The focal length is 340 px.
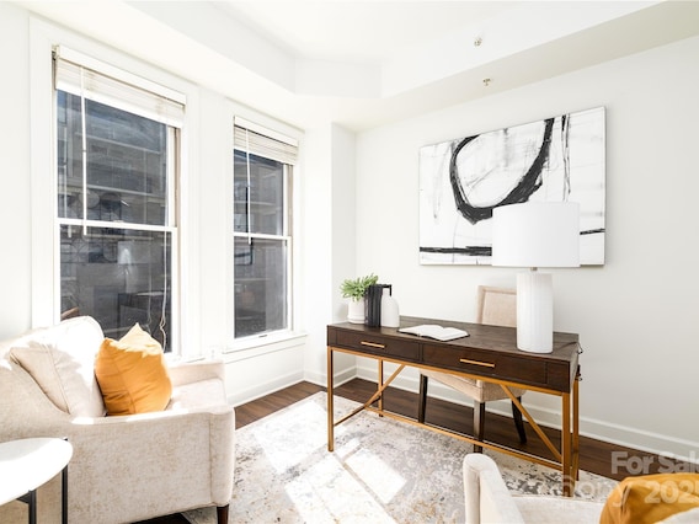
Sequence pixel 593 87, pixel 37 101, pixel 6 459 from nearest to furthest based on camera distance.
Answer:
1. pixel 6 459
2. pixel 37 101
3. pixel 593 87

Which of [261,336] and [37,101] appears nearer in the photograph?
[37,101]

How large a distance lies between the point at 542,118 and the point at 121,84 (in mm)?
3038

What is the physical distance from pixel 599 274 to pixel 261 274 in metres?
2.77

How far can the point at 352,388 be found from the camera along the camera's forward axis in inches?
131

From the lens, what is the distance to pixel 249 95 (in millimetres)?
2868

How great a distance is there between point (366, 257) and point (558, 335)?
2.00m

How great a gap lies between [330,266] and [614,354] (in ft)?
7.68

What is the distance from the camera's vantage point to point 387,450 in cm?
221

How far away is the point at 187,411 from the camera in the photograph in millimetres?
1490

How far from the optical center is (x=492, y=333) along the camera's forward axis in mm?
2035

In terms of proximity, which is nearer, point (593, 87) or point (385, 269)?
point (593, 87)

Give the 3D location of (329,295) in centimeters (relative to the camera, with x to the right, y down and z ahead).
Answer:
(-21, 34, 341)

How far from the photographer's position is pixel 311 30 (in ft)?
8.22

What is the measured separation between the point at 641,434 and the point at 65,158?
407 centimetres

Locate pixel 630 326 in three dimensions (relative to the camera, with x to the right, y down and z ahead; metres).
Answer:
(1.90, 0.44, 2.34)

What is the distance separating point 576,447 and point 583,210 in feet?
5.10

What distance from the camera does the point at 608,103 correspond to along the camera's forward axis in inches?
94.7

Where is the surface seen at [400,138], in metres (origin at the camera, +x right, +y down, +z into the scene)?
(0.50, -1.23, 3.40)

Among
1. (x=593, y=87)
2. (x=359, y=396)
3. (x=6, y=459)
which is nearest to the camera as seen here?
(x=6, y=459)

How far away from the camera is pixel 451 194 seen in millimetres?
3045

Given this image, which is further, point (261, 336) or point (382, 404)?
point (261, 336)

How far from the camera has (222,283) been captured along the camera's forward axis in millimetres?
2871
